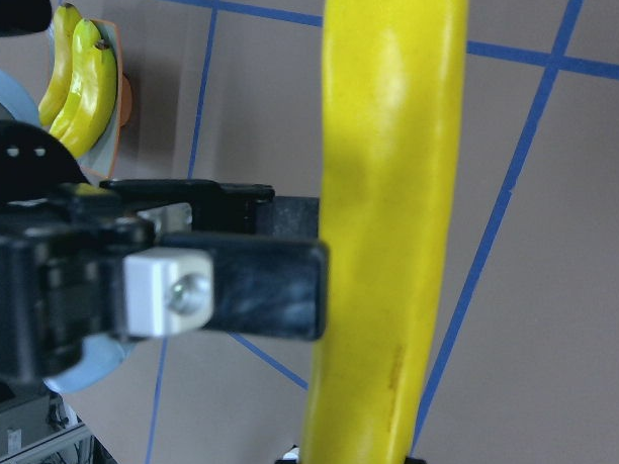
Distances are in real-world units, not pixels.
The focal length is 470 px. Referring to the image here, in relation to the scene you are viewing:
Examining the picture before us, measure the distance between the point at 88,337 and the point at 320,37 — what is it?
1.511 feet

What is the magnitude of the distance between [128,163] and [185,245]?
2.267 feet

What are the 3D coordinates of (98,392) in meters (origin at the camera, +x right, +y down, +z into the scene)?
(-0.402, 0.307, 0.889)

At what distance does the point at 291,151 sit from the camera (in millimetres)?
531

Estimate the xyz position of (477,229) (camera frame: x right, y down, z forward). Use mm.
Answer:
(149, -2, 413)

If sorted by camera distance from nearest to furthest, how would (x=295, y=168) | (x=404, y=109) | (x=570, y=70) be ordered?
(x=404, y=109), (x=570, y=70), (x=295, y=168)

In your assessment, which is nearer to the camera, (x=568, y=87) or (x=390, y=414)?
(x=390, y=414)

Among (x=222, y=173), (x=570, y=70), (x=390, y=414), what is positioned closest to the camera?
(x=390, y=414)

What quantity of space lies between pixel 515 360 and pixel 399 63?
366 mm

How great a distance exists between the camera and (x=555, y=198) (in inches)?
14.64

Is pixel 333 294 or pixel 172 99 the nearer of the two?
pixel 333 294

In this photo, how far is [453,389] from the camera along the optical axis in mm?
445

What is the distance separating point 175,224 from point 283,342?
17.30 inches

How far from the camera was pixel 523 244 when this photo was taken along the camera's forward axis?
39.1cm

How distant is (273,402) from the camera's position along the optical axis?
598 mm

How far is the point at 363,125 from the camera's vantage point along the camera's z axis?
121mm

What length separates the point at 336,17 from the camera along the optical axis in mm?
117

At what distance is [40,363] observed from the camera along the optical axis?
0.085m

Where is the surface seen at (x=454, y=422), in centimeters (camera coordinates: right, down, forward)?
(14.0, 18.3, 44.9)

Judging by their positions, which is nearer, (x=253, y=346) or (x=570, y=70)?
(x=570, y=70)

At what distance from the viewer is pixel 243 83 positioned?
1.849 ft

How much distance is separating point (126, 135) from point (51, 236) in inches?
27.45

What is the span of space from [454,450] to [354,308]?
1.283 ft
